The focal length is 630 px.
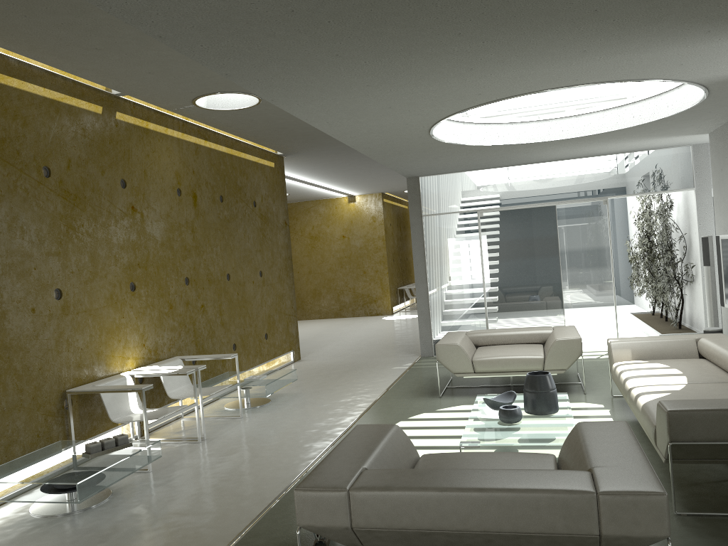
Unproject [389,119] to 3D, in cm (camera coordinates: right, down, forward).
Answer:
(22, -131, 541)

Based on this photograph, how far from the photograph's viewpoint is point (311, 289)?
1748 centimetres

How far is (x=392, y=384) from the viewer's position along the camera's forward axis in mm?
7609

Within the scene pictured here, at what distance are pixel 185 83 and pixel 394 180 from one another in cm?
891

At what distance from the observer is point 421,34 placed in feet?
11.1

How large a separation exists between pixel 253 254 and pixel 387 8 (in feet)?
20.1

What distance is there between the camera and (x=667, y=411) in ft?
11.2

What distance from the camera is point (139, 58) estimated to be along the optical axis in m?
5.12

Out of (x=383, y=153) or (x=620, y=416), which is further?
(x=383, y=153)

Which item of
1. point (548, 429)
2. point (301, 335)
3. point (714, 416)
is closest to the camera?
point (714, 416)

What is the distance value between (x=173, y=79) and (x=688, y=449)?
197 inches

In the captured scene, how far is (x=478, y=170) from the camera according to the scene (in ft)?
30.1

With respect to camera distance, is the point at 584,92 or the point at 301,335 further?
the point at 301,335

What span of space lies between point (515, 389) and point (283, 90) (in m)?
4.14

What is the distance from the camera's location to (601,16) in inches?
132

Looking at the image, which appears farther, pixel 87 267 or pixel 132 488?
pixel 87 267

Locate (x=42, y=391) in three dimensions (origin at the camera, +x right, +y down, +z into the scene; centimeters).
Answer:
(-250, 92, 491)

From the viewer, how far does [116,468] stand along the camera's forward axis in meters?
4.24

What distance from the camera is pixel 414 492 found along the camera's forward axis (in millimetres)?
2547

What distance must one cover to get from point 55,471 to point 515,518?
10.3 ft

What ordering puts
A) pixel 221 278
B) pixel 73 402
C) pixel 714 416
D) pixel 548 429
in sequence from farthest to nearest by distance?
pixel 221 278
pixel 73 402
pixel 548 429
pixel 714 416

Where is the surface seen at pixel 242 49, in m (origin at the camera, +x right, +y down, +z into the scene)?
(-0.65, -1.20, 3.39)

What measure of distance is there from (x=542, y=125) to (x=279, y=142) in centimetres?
375
